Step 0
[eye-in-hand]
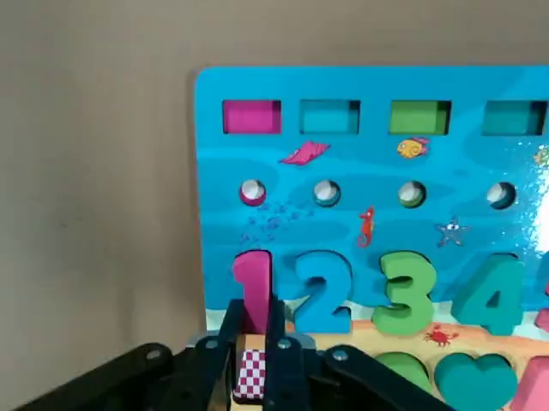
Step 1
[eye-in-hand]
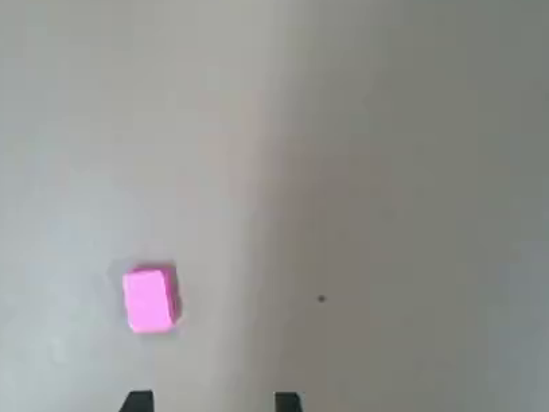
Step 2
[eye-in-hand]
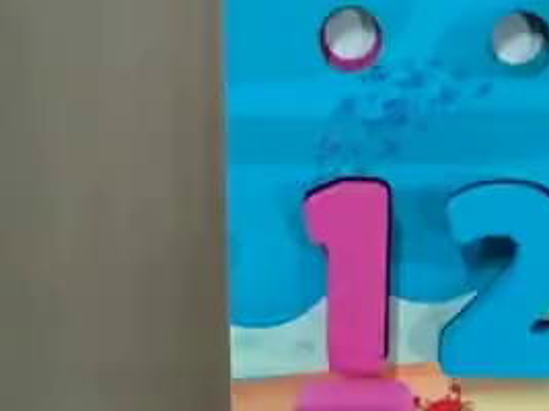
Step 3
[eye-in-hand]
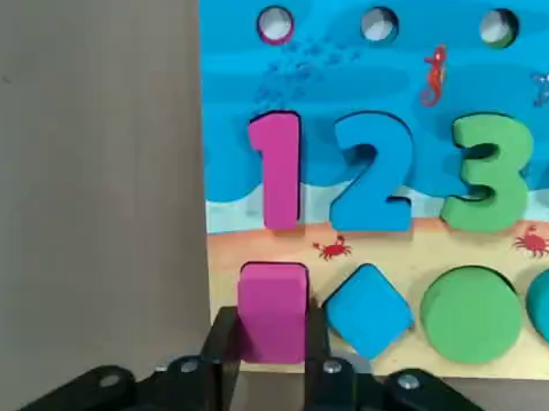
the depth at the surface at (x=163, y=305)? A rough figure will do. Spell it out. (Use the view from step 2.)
Seventeen centimetres
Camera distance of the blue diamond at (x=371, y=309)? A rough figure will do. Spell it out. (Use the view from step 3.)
Sixteen centimetres
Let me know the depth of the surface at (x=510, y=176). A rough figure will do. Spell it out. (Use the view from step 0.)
Fourteen centimetres
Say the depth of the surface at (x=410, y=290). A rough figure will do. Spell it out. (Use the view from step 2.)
Sixteen centimetres
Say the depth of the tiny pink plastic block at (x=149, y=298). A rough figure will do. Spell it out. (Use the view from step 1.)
Twenty-eight centimetres
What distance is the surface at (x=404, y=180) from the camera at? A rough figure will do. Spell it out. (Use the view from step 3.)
Fifteen centimetres
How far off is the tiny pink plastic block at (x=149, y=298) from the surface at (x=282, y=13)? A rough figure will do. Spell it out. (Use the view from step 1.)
Seventeen centimetres
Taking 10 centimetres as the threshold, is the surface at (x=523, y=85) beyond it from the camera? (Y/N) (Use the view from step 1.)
Y
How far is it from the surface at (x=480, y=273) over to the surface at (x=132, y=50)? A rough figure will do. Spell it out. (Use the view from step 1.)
Twenty-two centimetres
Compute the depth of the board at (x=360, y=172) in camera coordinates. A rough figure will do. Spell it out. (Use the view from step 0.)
Fourteen centimetres
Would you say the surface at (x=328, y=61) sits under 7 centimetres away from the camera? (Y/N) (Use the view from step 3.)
N
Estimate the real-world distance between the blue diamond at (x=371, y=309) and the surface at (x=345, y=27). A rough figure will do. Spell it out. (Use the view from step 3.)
Ten centimetres
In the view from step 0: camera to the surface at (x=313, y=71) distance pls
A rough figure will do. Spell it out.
Fourteen centimetres
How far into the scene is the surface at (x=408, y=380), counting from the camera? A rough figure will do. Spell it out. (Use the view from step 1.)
Twenty-nine centimetres
